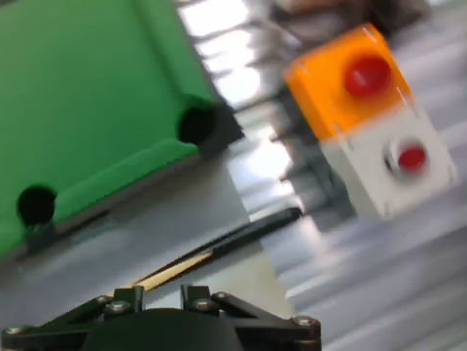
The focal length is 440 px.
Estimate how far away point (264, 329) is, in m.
0.12
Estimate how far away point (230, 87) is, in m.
0.42
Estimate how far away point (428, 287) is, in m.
0.41
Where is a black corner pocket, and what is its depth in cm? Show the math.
Pixel: (37, 198)
Edge pixels: (36, 185), (36, 224)
Size in the image = 224 - 185 = 39 px
Real size ~ 3.2 cm
Depth = focal length * real size / size in the image = 440 * 3.2 / 39 = 36.1 cm
